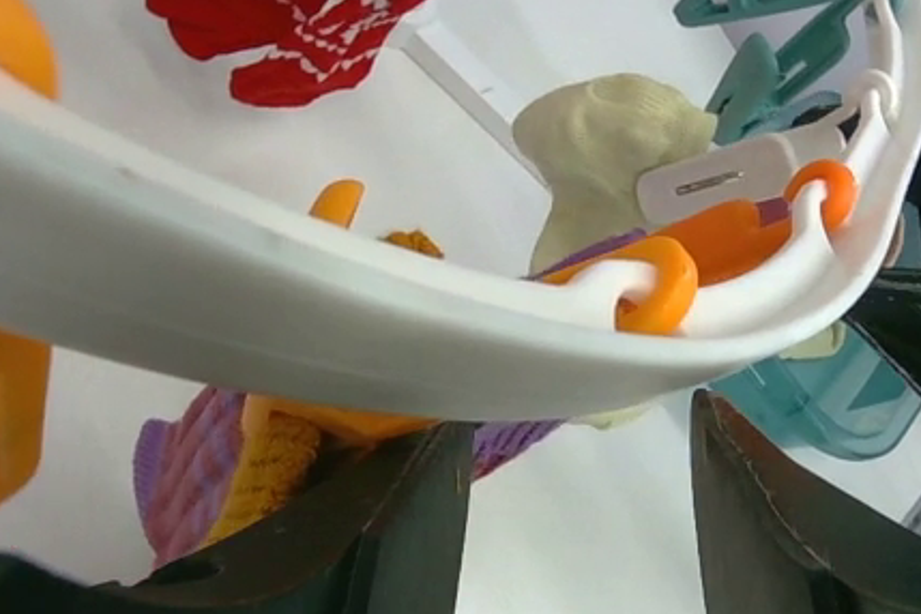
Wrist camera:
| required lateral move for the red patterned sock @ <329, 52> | left |
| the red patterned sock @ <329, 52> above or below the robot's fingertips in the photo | above |
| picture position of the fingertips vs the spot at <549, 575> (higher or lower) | higher |
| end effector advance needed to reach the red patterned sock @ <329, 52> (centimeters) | 29 |
